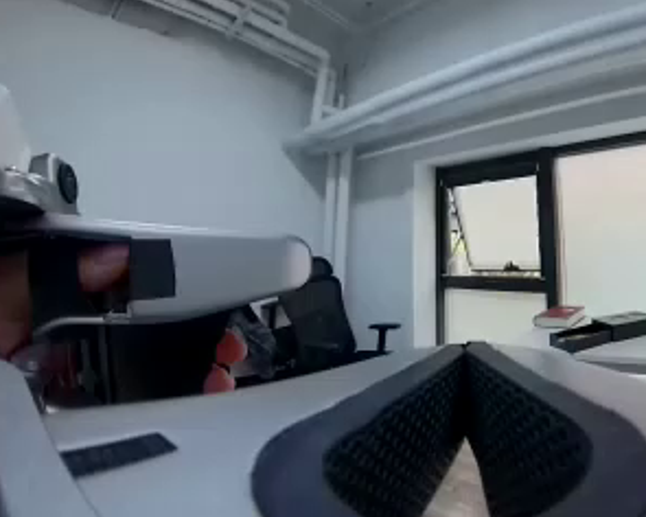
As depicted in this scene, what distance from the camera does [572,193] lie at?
5.172 feet

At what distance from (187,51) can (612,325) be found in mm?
3214

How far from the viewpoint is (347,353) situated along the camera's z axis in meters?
2.39

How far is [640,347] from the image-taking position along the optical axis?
0.78m

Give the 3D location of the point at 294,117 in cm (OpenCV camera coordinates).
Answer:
(-31.4, -123.7, 293.6)

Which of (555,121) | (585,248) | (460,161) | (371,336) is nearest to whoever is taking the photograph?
(555,121)

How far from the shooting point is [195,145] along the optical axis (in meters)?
2.57

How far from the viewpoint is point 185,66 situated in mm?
2435

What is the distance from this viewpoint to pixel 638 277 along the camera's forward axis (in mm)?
1276

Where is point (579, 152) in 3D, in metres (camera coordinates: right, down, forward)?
(1.490, -0.601, 1.485)

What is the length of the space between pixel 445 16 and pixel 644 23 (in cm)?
161.7

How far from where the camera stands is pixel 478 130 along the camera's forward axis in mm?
1814

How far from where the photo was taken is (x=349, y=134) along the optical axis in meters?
2.40

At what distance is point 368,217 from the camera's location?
2703 millimetres

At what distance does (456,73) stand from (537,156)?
33.45 inches

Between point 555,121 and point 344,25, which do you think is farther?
point 344,25

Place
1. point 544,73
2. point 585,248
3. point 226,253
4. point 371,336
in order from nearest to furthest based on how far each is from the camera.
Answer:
1. point 226,253
2. point 544,73
3. point 585,248
4. point 371,336

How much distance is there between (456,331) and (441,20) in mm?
2373

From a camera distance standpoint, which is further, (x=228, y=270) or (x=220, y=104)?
(x=220, y=104)

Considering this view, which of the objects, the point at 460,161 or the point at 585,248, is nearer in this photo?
the point at 585,248

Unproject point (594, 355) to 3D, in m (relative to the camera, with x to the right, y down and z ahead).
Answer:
(0.832, 0.376, 0.840)

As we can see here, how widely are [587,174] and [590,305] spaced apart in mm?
825

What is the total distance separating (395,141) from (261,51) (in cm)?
146.5
